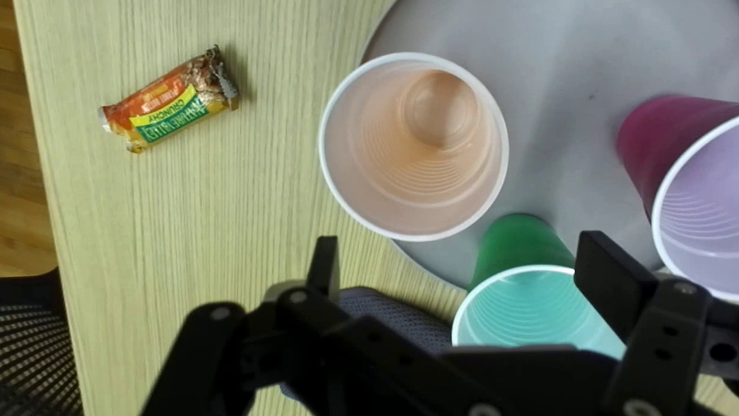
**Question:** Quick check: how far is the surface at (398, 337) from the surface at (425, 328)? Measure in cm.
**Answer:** Straight line: 27.9 centimetres.

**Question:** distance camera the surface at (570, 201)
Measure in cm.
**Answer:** Its depth is about 31.7 centimetres.

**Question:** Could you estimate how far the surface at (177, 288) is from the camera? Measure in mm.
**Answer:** Around 445 millimetres.

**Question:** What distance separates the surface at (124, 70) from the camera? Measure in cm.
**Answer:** That's 36.8 centimetres.

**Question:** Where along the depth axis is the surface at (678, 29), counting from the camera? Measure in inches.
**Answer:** Somewhere near 10.5 inches.

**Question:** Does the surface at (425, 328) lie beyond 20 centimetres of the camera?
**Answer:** yes

